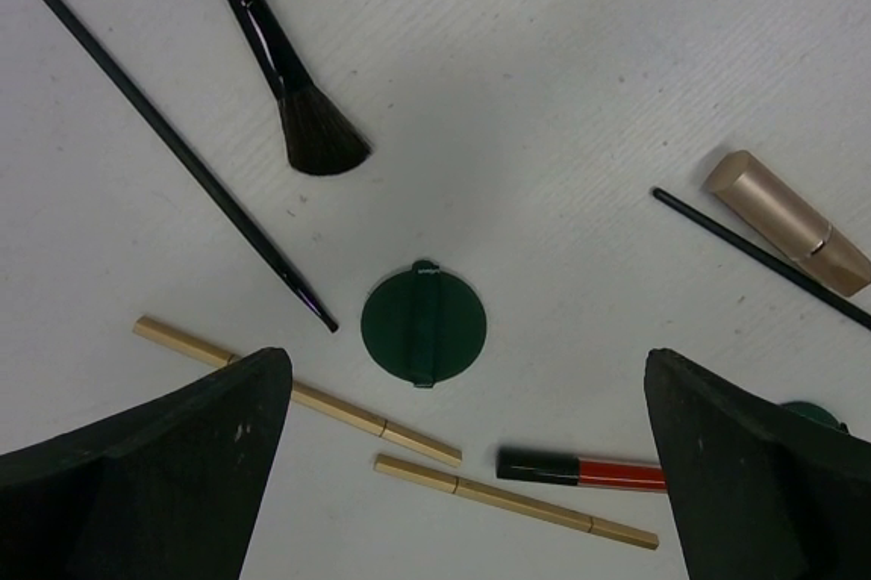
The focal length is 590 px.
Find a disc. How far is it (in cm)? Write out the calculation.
Location: (424, 326)
Edge pixels: (381, 282), (467, 368)
Size in the image = √((467 - 381)² + (368 - 282)²) = 122 px
True size ≈ 5.4 cm
Distance = focal length × true size / size in the image = 590 × 5.4 / 122 = 26.1 cm
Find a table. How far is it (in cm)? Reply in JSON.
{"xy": [606, 15], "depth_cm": 21.6}
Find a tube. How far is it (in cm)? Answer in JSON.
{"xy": [788, 223], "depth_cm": 23.2}
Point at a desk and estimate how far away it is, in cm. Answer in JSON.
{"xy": [606, 46], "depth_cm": 22.0}
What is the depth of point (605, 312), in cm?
25.9
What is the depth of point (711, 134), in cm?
23.5
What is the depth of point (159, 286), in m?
0.24
